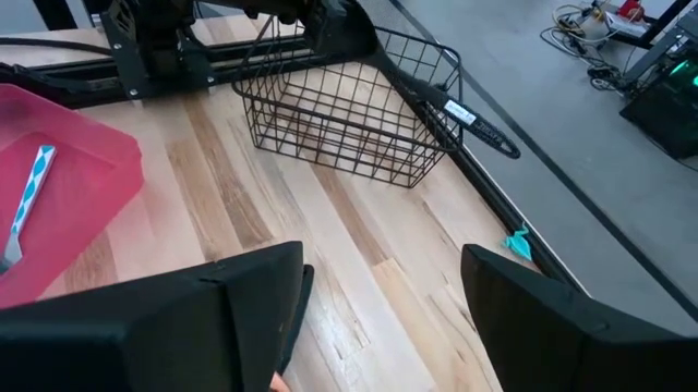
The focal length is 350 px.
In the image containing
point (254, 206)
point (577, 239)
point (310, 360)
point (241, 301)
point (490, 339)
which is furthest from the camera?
point (577, 239)

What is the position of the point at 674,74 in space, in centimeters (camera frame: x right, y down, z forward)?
(198.4, -75.3, 215.7)

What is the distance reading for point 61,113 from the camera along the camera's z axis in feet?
1.31

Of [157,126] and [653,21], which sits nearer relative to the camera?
[157,126]

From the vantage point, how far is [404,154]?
570 mm

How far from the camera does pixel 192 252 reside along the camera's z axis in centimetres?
41.0

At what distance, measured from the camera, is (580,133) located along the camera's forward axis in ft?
7.24

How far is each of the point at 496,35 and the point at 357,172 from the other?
2.70 metres

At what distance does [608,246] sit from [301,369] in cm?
188.5

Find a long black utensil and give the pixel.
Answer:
[458, 112]

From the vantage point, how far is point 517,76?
2.42 m

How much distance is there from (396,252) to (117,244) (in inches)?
13.06

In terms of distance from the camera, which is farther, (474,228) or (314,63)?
(314,63)

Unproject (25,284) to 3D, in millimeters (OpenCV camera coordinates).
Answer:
(-305, 82, 332)

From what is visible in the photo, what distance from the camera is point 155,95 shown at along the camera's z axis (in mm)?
506

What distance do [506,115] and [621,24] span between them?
1.71 meters

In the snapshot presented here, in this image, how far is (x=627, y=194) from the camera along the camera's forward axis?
1970 mm

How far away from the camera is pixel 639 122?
2364mm
